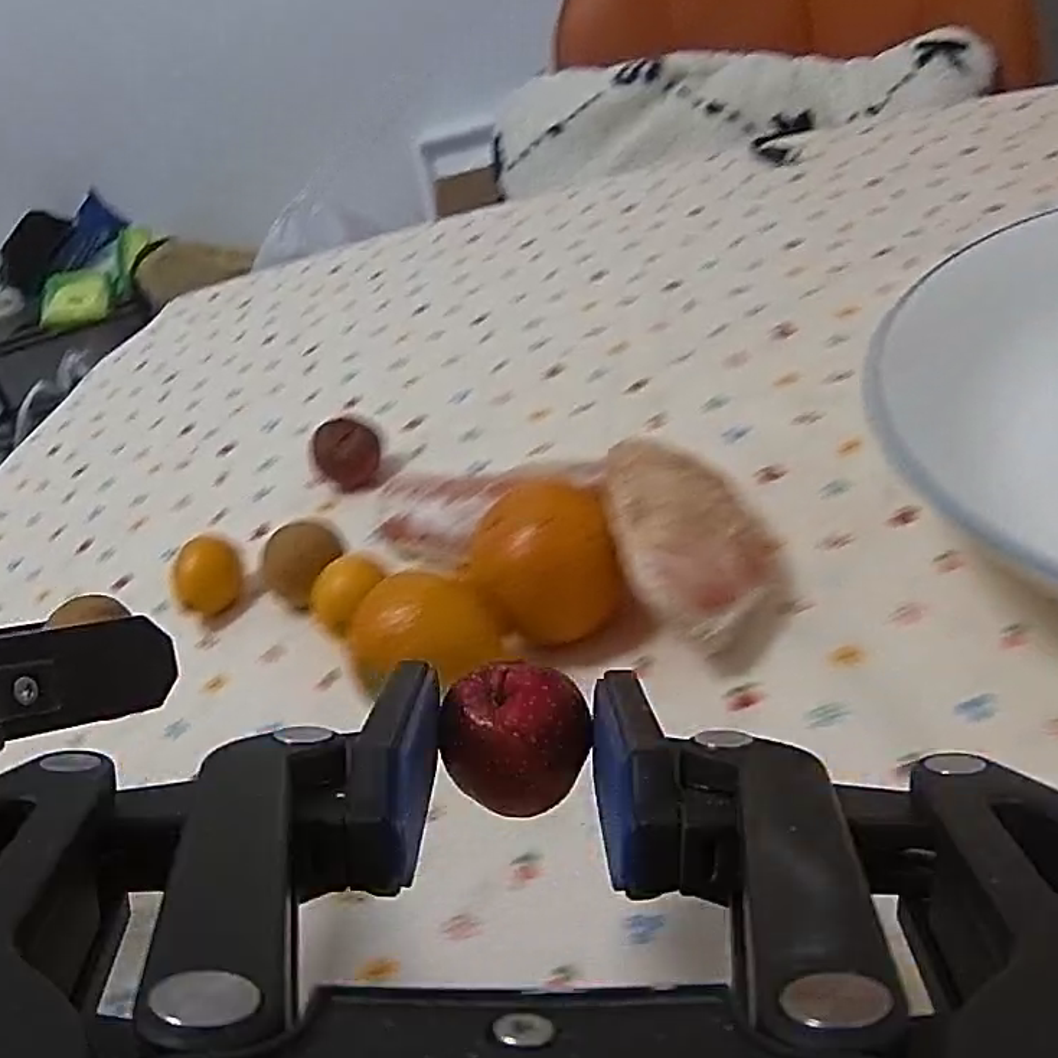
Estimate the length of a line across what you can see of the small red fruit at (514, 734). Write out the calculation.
Physical size ≈ 1.9 cm
Edges: (514, 662), (514, 818)
Size in the image = 818 − 662 = 156 px
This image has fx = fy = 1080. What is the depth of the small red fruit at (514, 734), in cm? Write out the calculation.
Distance from the camera = focal length × physical size / size in the image = 1080 × 1.9 / 156 = 13.2 cm
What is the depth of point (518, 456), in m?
0.36
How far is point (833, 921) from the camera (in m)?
0.07
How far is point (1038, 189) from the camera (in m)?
0.41
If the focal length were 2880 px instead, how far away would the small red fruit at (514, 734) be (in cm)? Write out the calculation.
Distance from the camera = focal length × physical size / size in the image = 2880 × 1.9 / 156 = 35.1 cm
